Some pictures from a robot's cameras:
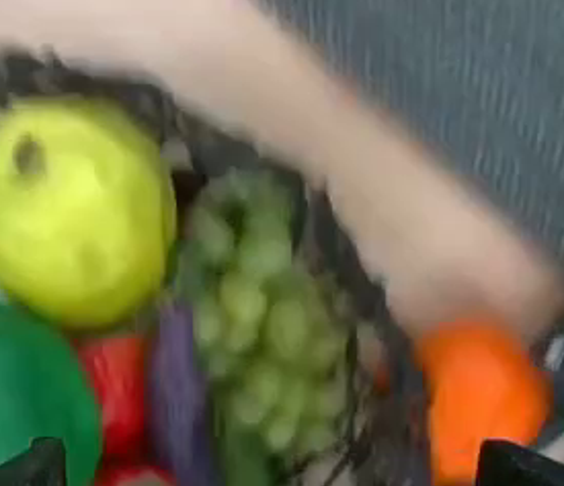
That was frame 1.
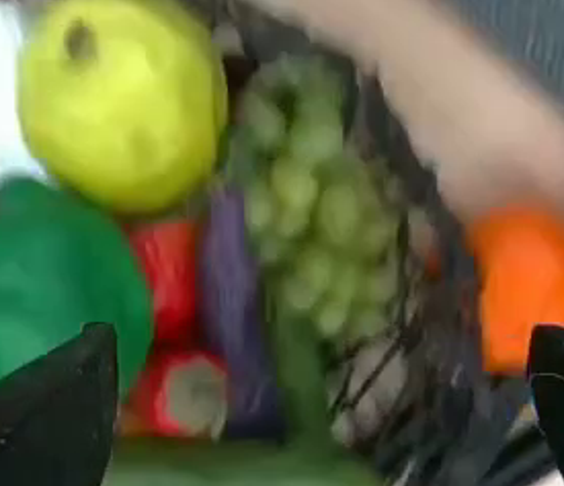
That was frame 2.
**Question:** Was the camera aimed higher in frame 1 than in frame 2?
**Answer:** Yes

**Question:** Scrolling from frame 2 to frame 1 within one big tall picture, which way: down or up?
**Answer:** Up

